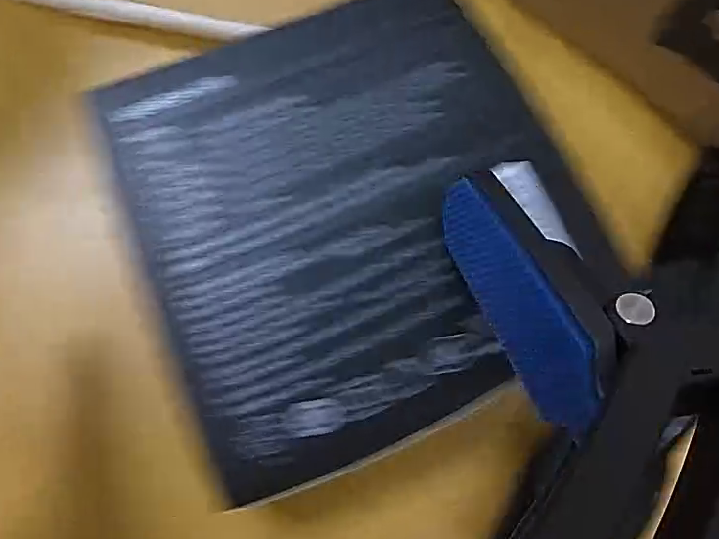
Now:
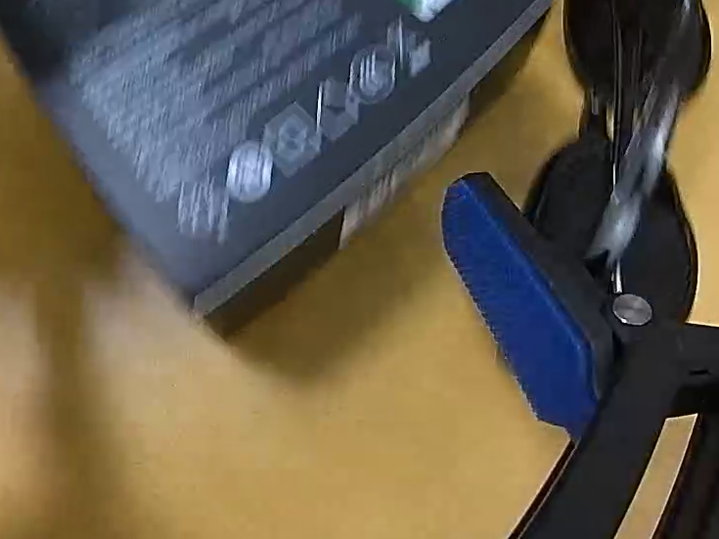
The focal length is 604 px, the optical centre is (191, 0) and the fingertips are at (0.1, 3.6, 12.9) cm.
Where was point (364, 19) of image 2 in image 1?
[462, 302]
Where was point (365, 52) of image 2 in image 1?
[453, 337]
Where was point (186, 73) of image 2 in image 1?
[287, 299]
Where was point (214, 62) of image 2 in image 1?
[319, 301]
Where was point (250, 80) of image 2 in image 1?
[347, 330]
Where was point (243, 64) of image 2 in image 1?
[352, 318]
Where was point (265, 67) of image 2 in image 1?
[364, 323]
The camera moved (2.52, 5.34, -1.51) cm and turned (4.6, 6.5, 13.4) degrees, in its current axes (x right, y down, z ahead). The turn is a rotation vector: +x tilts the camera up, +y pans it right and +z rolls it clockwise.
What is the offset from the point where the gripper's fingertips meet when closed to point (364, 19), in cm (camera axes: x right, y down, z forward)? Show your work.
Match in image 1: (462, 302)
Lens distortion: too large to triangulate
Estimated depth: about 12.4 cm
Right of the camera = (x - centre x) * depth / focal length = (364 - 191) * 12.4 / 604 = 3.6 cm
Down from the camera = (y - centre y) * depth / focal length = (19 - 0) * 12.4 / 604 = 0.4 cm
From the fingertips = (right, down, depth) - fingertips = (3.6, 0.4, 12.4) - (0.1, 3.6, 12.9) = (3.5, -3.2, -0.5) cm
Would closing now pinch that exact spot? no
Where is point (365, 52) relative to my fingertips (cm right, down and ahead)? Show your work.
Match in image 1: (453, 337)
Lens distortion: too large to triangulate
Estimated depth: about 11.9 cm
Right of the camera = (x - centre x) * depth / focal length = (365 - 191) * 11.9 / 604 = 3.4 cm
Down from the camera = (y - centre y) * depth / focal length = (52 - 0) * 11.9 / 604 = 1.0 cm
From the fingertips = (right, down, depth) - fingertips = (3.4, 1.0, 11.9) - (0.1, 3.6, 12.9) = (3.3, -2.6, -1.0) cm
Would closing now pinch that exact spot? no
